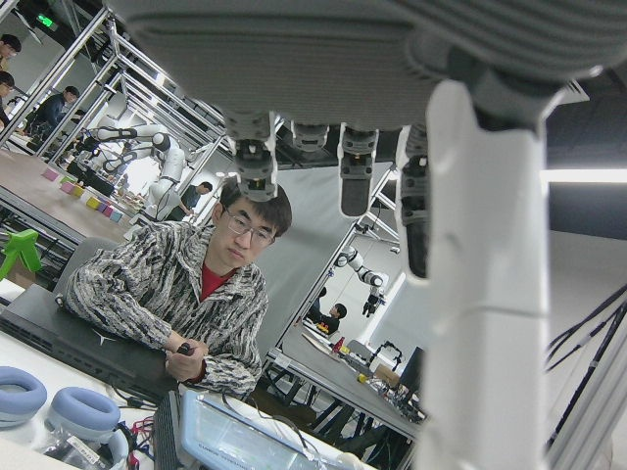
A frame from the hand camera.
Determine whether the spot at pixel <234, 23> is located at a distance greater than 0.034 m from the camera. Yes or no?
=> Yes
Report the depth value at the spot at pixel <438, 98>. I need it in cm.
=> Approximately 8.6 cm.
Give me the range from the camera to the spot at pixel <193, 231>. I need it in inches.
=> About 48.0 in from the camera.
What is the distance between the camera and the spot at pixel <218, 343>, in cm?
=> The camera is 120.7 cm from the spot at pixel <218, 343>.
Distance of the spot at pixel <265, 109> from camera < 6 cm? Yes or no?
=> No
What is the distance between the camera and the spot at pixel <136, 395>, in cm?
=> 85.8 cm, roughly.
